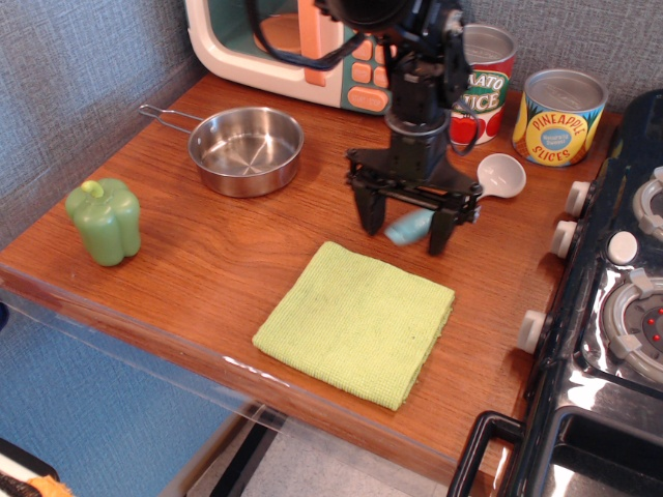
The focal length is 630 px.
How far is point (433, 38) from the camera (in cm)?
34.3
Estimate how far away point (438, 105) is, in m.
0.402
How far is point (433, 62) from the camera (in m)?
0.396
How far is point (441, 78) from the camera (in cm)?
39.0
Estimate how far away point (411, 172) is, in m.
0.435
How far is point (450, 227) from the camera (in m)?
0.446
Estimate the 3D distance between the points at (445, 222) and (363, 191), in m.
0.065
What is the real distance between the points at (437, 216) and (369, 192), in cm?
5.4
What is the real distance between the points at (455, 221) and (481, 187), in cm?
3.0
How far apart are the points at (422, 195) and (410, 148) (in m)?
0.045
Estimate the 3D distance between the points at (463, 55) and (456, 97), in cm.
2.8
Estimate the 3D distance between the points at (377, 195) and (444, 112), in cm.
8.7
